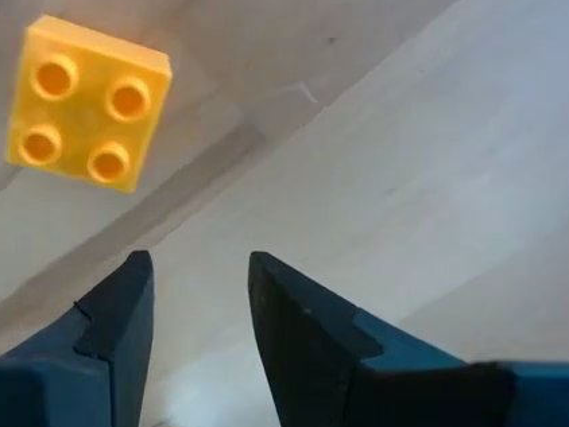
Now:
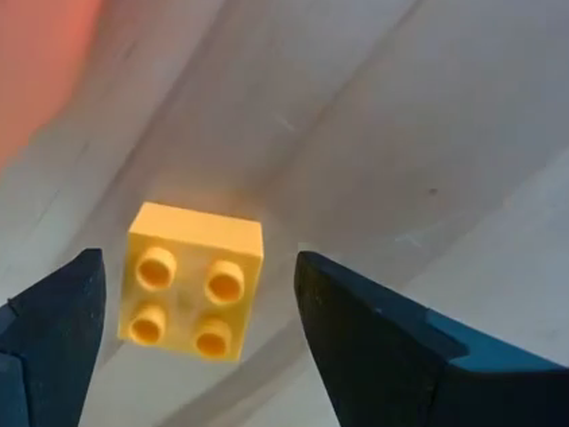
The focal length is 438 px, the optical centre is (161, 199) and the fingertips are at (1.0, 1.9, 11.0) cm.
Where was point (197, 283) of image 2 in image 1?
[99, 95]
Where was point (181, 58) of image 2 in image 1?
out of view
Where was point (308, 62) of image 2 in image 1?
out of view
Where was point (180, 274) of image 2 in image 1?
[81, 84]
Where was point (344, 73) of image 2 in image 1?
out of view
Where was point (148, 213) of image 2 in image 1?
[50, 22]
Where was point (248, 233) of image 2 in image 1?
[158, 56]
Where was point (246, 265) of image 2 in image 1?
[152, 82]
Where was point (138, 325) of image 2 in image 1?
[30, 140]
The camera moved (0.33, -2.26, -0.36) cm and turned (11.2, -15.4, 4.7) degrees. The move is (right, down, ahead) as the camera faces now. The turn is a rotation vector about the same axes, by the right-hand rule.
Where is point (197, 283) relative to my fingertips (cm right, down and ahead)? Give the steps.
In image 1: (99, 95)
Lens distortion: small
With the camera's turn undone = (99, 95) rotated by (-11.2, 15.4, -4.7) degrees = (213, 184)
Parallax in y = 184 - 283 = -99 px
Pixels from centre = 184 - 199 = -15 px
Depth = (focal length * move down - pixels from centre * move ahead) / parallax = (438 * (-2.26) - (-15) * (-0.36)) / (-99) = (-989.88 - 5.4) / (-99) = -995.28 / (-99) = 10.1 cm
Right of the camera = (x - centre x) * depth / focal length = (197 - 161) * 10.1 / 438 = 0.8 cm
Down from the camera = (y - centre y) * depth / focal length = (283 - 199) * 10.1 / 438 = 1.9 cm
Offset = (right, down, depth) - fingertips = (0.8, 1.9, 10.1) - (1.0, 1.9, 11.0) = (-0.2, 0.0, -0.9) cm
Would closing now pinch that exact spot? yes
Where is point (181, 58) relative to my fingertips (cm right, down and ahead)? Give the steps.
In image 1: out of view, so can't triangulate
Estimated depth ~ 10.7 cm
Right of the camera = (x - centre x) * depth / focal length = (181 - 161) * 10.7 / 438 = 0.5 cm
Down from the camera = (y - centre y) * depth / focal length = (58 - 199) * 10.7 / 438 = -3.4 cm
Offset = (right, down, depth) - fingertips = (0.5, -3.4, 10.7) - (1.0, 1.9, 11.0) = (-0.5, -5.3, -0.3) cm
Would closing now pinch that exact spot? no
